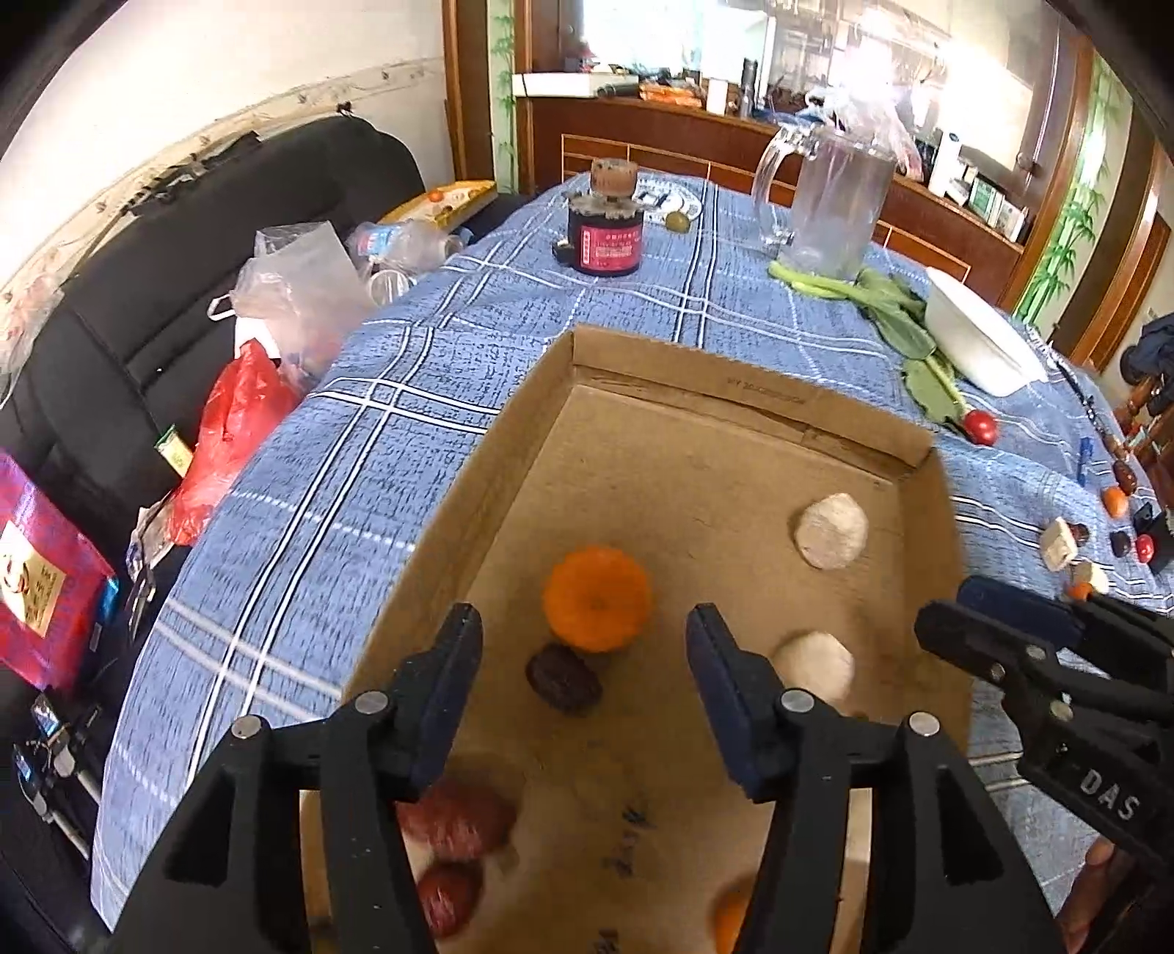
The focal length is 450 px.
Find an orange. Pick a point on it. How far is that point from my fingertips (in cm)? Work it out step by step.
Where the fingertips would meet: pixel (584, 611), depth ≈ 13.1 cm
Orange: pixel (596, 597), depth ≈ 14.2 cm
Forward = object depth − fingertip depth = 14.2 − 13.1 = 1.1 cm
Right of the fingertips ≈ 0.4 cm
Down from the fingertips ≈ -0.2 cm
Straight-line distance = √(forward² + right² + down²) = √(1.1² + 0.4² + (-0.2)²) = 1.2 cm
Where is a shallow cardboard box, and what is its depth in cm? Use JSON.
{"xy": [687, 459], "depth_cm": 21.3}
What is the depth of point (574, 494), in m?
0.200
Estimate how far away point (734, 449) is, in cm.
21.8
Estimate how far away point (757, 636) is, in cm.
16.3
